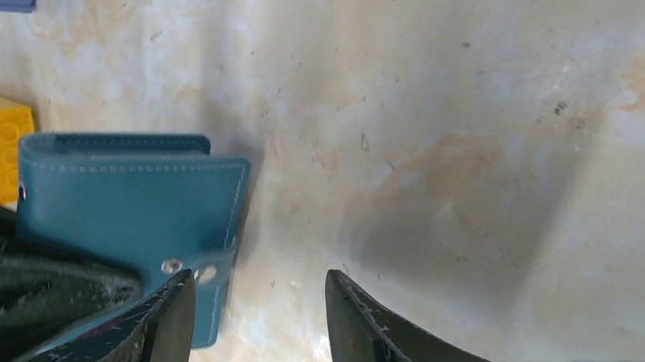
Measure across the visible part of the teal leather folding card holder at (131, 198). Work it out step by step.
Physical size: about 8.2 cm
Opposite edges: (18, 209), (235, 248)
Apparent size = sqrt((235 - 18)^2 + (248 - 209)^2) = 220 px
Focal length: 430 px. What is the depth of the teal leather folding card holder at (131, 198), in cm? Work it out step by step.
Depth = focal length * physical size / apparent size = 430 * 8.2 / 220 = 16.0 cm
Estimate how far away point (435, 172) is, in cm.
12.7
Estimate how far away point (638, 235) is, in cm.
10.0
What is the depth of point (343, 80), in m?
0.14
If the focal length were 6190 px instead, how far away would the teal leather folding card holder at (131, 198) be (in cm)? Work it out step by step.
Depth = focal length * physical size / apparent size = 6190 * 8.2 / 220 = 230.7 cm
